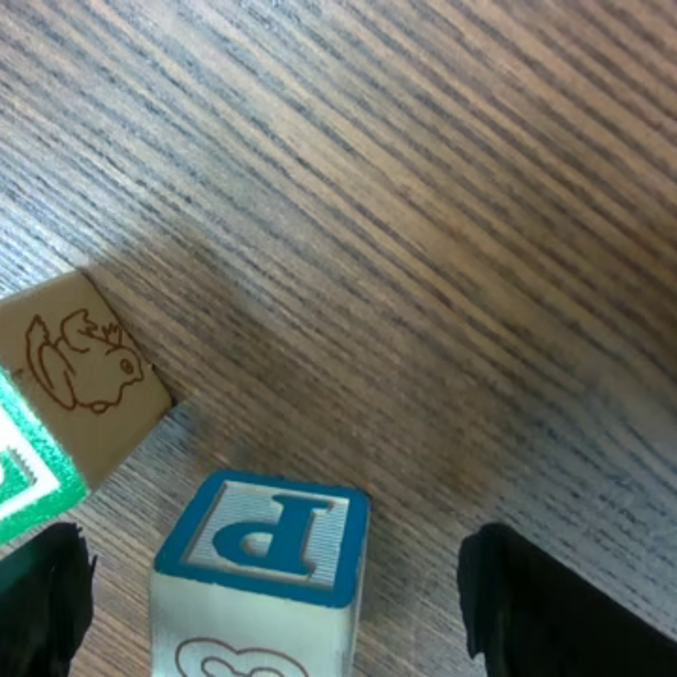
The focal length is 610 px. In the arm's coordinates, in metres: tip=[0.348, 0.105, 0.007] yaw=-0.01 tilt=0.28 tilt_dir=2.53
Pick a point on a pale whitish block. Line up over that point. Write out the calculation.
Pale whitish block: at (256, 580)
Where the gripper would land: (279, 555)
Offset right in the picture: about 0.000 m
Offset up in the picture: about 0.004 m
Picture right, in the arm's axes = (cos(yaw), sin(yaw)) = (cos(-0.01), sin(-0.01)) = (1.000, -0.010)
Picture up, in the arm's axes = (-sin(yaw), cos(yaw)) = (0.010, 1.000)
Move = offset right * picture right + offset up * picture up = 0.000 * (1.000, -0.010) + 0.004 * (0.010, 1.000) = (0.000, 0.004) m
Target = tip + move = (0.348, 0.105) + (0.000, 0.004) = (0.348, 0.109) m
Length of the move = sqrt(0.000^2 + 0.004^2) = 0.004 m
Lined up before the move (within 0.02 m)? 0.004 < 0.02, so yes
